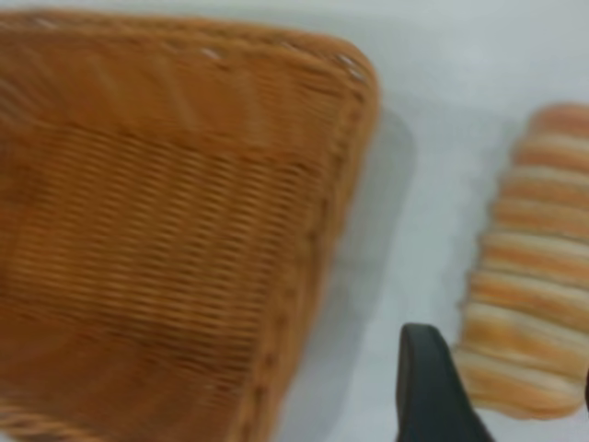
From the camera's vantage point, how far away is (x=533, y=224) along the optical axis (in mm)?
239

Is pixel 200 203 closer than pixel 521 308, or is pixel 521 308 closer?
pixel 521 308

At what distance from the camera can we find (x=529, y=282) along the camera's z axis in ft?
0.763

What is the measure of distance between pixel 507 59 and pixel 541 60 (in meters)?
0.017

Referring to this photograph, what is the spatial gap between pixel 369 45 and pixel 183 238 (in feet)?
0.517

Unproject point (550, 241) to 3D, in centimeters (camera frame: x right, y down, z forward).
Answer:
(10.8, 0.7, 23.4)

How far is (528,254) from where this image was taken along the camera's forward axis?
0.236m

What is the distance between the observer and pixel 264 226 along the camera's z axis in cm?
31.7

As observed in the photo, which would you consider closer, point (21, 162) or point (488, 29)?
point (488, 29)

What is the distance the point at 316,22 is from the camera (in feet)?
1.127

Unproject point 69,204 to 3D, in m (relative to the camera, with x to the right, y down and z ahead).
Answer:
(-0.142, -0.013, 0.364)

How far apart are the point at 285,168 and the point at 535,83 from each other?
13.9cm

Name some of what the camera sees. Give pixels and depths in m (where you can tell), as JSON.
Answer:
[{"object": "basket", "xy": [354, 139]}, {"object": "bread", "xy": [534, 275], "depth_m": 0.233}]

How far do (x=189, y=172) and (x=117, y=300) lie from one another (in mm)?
88

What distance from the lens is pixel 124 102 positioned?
342 mm

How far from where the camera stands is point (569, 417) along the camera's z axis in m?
0.254

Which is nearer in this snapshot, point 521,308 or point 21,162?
point 521,308

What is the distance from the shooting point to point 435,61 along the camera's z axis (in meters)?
0.314
